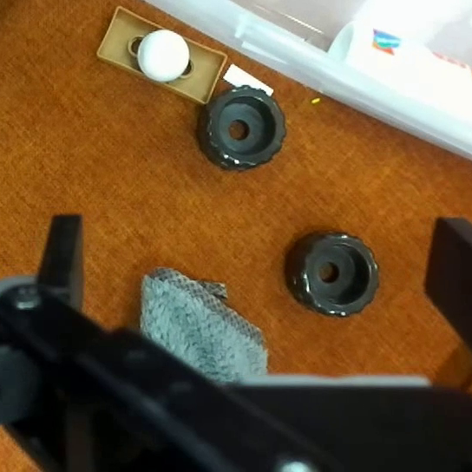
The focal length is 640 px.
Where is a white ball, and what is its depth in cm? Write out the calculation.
Pixel: (163, 55)
Edge pixels: (135, 56), (189, 56)
Apparent size = 189 - 135 = 54 px
Real size ~ 3.7 cm
Depth = focal length * real size / apparent size = 640 * 3.7 / 54 = 43.9 cm
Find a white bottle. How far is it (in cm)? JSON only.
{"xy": [441, 81], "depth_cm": 42.4}
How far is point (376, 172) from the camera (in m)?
0.470
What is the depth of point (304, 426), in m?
0.088
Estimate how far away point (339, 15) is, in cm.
47.7
